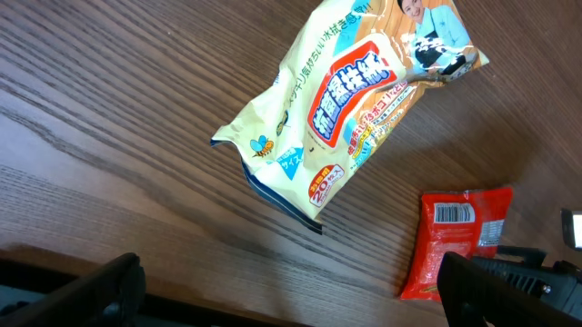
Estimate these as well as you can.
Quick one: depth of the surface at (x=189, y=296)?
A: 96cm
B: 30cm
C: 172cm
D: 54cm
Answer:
B: 30cm
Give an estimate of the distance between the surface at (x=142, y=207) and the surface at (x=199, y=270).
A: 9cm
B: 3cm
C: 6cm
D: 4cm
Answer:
A: 9cm
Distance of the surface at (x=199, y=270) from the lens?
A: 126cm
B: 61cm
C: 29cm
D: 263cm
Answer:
C: 29cm
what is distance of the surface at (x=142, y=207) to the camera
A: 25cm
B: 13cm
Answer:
A: 25cm
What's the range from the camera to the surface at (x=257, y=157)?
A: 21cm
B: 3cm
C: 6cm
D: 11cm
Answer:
A: 21cm
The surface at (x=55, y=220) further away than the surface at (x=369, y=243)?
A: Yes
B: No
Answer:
B: No
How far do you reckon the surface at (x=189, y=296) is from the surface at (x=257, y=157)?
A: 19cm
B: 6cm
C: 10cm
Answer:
A: 19cm
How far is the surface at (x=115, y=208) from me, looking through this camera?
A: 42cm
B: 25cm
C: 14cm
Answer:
B: 25cm
